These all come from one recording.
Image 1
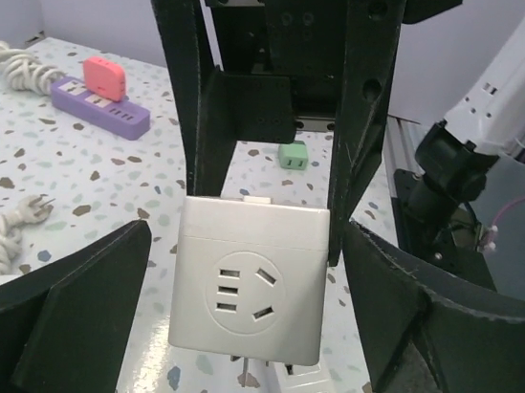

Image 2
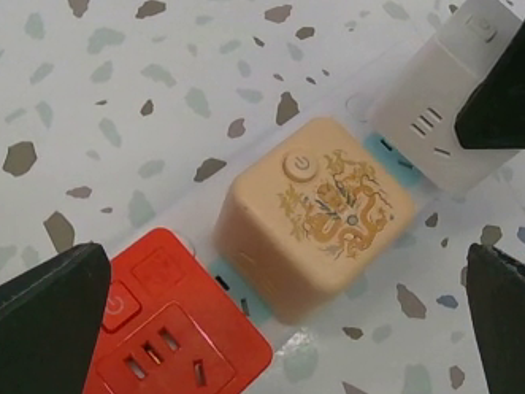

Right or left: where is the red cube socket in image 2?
Left
